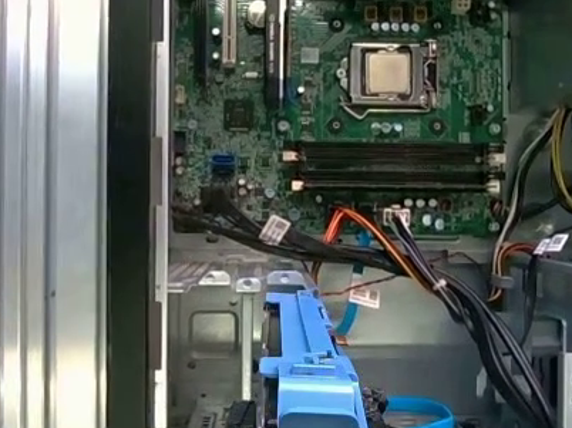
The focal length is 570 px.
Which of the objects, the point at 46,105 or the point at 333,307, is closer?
the point at 333,307

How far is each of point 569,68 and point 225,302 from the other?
28.0 cm

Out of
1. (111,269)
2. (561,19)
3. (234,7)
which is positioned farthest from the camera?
(234,7)

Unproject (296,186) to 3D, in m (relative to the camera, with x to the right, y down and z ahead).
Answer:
(0.007, -0.019, 0.391)

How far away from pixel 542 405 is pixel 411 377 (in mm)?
131

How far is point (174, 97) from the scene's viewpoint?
406mm

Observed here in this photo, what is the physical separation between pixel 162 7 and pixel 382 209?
0.689 ft

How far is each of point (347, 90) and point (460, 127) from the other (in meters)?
0.088

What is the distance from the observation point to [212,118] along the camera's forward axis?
16.09 inches

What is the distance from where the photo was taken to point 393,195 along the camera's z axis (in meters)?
0.413

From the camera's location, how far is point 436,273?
36.6 centimetres

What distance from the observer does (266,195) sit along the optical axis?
406 millimetres

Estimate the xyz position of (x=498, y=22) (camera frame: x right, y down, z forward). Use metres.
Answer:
(0.158, -0.143, 0.420)

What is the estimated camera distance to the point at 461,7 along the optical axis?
0.407 meters

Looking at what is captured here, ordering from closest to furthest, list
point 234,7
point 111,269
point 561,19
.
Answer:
point 111,269
point 561,19
point 234,7

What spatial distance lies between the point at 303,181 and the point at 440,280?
11.4 centimetres

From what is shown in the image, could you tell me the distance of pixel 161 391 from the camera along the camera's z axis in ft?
0.860

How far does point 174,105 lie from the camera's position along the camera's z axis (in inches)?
16.00

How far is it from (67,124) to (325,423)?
36.2 centimetres

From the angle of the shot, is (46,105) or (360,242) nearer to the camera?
(360,242)

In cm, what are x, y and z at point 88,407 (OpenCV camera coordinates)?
(-15.1, 14.8, 42.7)

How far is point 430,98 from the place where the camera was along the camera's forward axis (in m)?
0.414

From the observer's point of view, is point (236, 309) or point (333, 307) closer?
point (333, 307)
